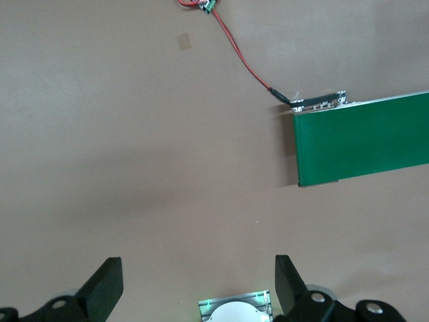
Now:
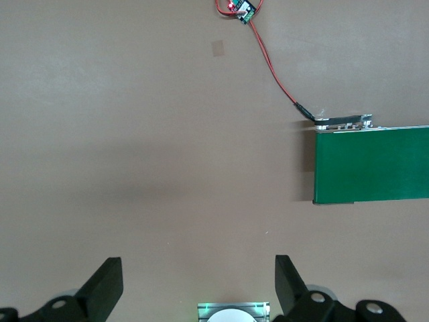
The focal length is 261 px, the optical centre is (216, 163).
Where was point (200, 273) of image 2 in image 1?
[197, 271]
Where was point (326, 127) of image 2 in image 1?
[302, 108]
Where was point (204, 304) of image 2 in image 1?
[205, 301]
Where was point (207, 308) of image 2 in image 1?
[208, 304]
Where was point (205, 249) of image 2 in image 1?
[198, 246]
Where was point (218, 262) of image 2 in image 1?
[213, 258]
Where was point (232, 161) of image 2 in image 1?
[213, 154]
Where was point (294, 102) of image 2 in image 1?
[268, 88]
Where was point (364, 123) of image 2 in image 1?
[339, 100]
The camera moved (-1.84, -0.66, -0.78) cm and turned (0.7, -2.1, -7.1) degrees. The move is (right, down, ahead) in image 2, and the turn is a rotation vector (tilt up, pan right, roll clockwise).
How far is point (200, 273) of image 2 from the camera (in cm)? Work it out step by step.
Match in image 1: (197, 271)
Lens distortion: small
Without the rotation = (197, 271) rotated by (-0.7, 2.1, 7.1) degrees = (193, 272)
Shift in x = 193 - 200 = -7 px, too small to triangulate
Depth ≈ 67.9 cm
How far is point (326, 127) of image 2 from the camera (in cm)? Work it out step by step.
Match in image 1: (302, 108)
Lens distortion: small
Without the rotation = (302, 108) rotated by (-0.7, 2.1, 7.1) degrees = (319, 122)
Shift in x = 319 - 326 = -7 px, too small to triangulate
Depth ≈ 50.6 cm
